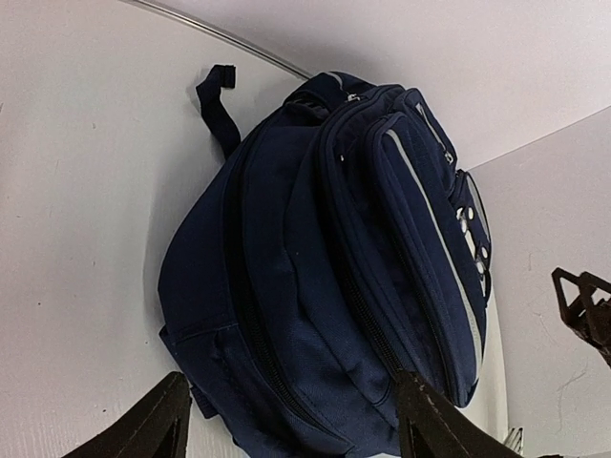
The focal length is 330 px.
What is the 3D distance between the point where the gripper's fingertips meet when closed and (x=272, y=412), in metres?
0.093

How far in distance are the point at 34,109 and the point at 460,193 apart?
1.422ft

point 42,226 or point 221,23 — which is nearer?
point 42,226

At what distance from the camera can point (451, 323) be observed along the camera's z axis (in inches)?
6.90

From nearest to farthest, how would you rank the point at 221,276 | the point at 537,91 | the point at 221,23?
the point at 221,276 < the point at 221,23 < the point at 537,91

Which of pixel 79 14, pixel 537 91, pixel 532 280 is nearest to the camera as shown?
pixel 79 14

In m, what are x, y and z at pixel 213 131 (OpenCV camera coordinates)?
(-0.080, -0.088, 0.295)

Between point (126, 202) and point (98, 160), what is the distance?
0.041m

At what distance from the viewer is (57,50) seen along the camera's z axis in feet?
0.672

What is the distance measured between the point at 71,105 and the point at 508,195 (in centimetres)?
93.5

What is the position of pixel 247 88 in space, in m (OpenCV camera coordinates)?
(-0.057, -0.156, 0.351)

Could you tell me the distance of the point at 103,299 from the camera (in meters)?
0.187

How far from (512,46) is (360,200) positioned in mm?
513

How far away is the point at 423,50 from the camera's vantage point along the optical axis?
0.444 m

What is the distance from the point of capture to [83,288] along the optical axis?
18.0cm

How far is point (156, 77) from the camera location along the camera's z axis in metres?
0.270

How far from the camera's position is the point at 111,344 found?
180mm

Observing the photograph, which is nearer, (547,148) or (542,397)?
(542,397)

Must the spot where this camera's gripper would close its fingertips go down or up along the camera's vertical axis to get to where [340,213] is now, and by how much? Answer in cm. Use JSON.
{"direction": "up", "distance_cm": 5.7}

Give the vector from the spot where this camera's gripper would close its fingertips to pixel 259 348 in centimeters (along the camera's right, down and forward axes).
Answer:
(-1.9, 1.1, 6.1)

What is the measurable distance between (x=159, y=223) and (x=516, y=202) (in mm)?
856

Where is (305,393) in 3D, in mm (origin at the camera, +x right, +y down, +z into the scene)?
(4, 85, 148)

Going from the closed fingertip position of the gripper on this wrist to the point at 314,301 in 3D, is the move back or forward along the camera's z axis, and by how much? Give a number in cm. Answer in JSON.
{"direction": "forward", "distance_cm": 5.5}

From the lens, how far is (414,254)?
0.527 feet

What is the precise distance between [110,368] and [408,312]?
7.39 inches

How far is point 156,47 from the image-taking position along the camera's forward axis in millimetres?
280

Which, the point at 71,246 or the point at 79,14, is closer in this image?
the point at 71,246
